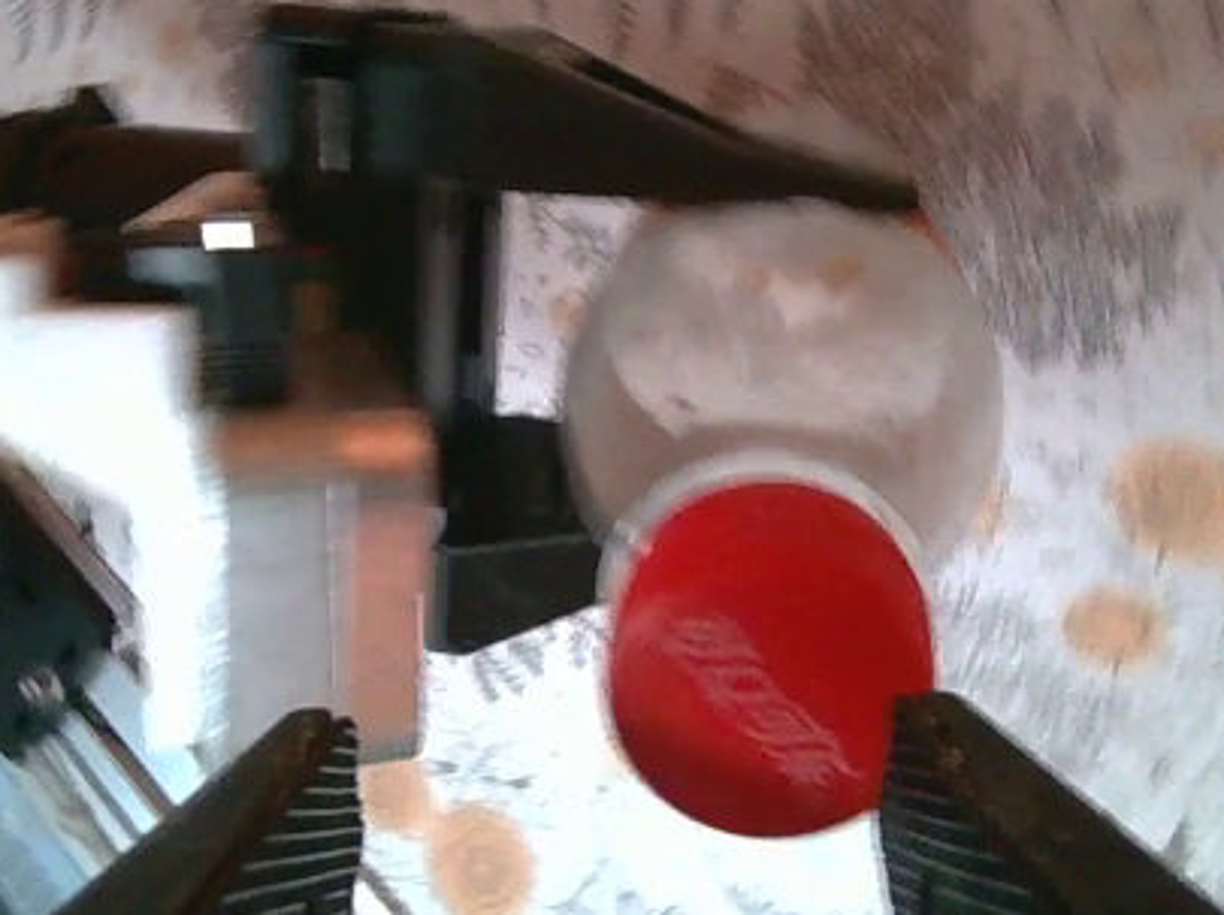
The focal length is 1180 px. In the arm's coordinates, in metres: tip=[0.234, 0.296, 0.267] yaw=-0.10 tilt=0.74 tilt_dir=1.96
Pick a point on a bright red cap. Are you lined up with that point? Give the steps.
Bright red cap: at (769, 653)
Spot straight below the gripper: (647, 744)
Gap right in the picture: about 0.011 m
Gap up in the picture: about 0.007 m
Picture right, in the arm's axes = (cos(yaw), sin(yaw)) = (cos(-0.10), sin(-0.10)) = (0.995, -0.100)
Picture up, in the arm's axes = (-sin(yaw), cos(yaw)) = (0.100, 0.995)
Move = gap right * picture right + gap up * picture up = 0.011 * (0.995, -0.100) + 0.007 * (0.100, 0.995) = (0.012, 0.006) m
Goal = tip + move = (0.234, 0.296) + (0.012, 0.006) = (0.246, 0.302) m
Distance to move = sqrt(0.012^2 + 0.006^2) = 0.013 m
Lined up (within 0.02 m)? 0.013 < 0.02, so yes
